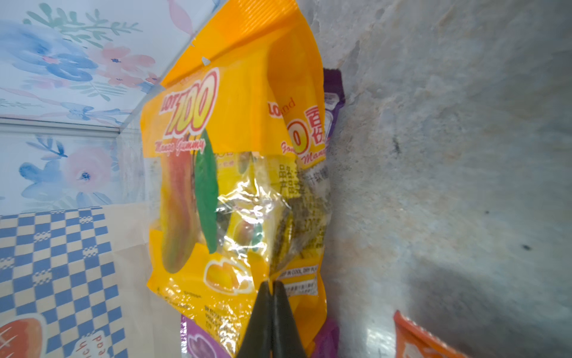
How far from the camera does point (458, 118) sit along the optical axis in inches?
3.84

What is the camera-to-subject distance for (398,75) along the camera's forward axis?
113mm

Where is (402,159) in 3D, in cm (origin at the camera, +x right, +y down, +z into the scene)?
(7.6, -1.1, 11.5)

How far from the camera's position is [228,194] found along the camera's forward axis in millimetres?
94

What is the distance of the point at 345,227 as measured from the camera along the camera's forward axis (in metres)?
0.141

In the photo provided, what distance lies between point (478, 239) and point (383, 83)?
8.9cm

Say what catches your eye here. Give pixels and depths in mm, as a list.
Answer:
- mango gummy packet (235, 124): 91 mm

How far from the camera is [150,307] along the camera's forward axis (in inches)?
9.51

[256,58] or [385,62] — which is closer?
[256,58]

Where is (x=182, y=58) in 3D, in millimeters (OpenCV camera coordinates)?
(-61, -80, 140)

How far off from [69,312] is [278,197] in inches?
9.91

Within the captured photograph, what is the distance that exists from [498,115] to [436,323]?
101 mm

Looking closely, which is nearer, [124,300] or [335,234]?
[335,234]

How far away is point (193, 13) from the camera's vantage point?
26.7 centimetres

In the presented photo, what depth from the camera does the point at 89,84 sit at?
0.415 metres

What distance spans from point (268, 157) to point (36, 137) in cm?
86.3

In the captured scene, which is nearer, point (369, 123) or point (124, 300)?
point (369, 123)

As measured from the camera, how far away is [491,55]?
0.292 ft
